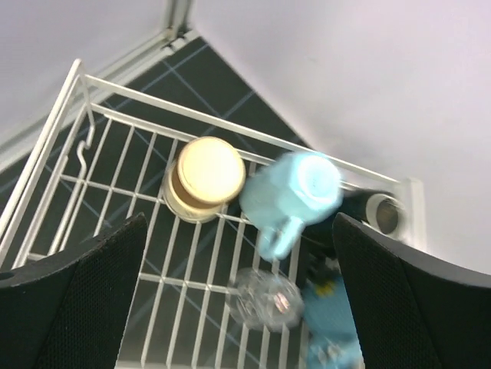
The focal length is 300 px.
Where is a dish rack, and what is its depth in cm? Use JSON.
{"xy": [209, 286], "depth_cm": 37.4}
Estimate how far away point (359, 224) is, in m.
0.133
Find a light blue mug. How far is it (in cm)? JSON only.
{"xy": [292, 194], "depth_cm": 29.0}
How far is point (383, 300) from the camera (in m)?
0.099
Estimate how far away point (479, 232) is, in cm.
42.6
